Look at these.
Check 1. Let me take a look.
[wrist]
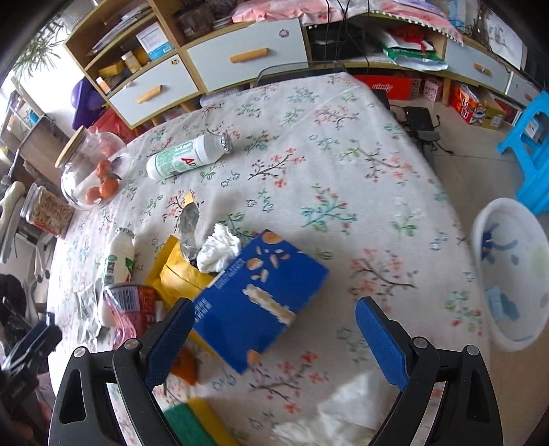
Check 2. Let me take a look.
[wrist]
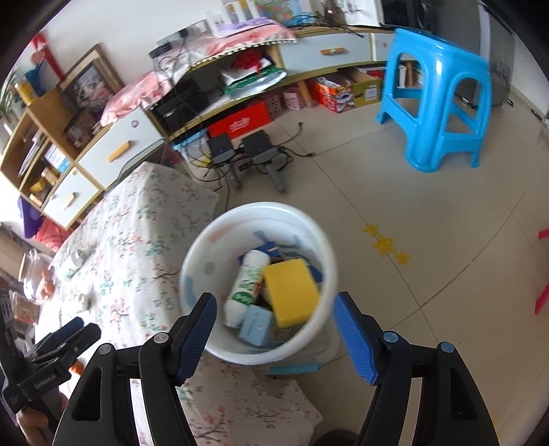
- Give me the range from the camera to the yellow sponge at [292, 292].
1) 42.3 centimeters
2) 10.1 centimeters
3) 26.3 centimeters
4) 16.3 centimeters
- 3
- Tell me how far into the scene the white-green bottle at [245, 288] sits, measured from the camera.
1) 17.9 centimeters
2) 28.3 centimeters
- 2
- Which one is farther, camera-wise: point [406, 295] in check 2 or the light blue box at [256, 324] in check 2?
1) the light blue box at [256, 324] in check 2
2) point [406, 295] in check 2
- 2
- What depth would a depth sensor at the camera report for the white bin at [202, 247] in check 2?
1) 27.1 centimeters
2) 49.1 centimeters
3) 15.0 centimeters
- 1
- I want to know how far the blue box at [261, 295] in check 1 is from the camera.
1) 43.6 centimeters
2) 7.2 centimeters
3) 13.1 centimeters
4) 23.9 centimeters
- 3
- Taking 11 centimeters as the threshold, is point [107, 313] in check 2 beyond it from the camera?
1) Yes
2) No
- 1
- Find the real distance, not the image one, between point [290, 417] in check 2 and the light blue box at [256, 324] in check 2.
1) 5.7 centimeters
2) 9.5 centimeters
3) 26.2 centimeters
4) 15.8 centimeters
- 4
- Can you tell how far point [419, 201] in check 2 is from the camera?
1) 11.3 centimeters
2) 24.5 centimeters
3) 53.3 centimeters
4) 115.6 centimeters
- 3
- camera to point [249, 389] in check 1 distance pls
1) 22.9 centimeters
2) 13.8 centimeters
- 2
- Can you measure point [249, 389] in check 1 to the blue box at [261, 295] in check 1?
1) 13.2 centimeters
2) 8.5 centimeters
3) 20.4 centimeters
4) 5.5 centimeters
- 2
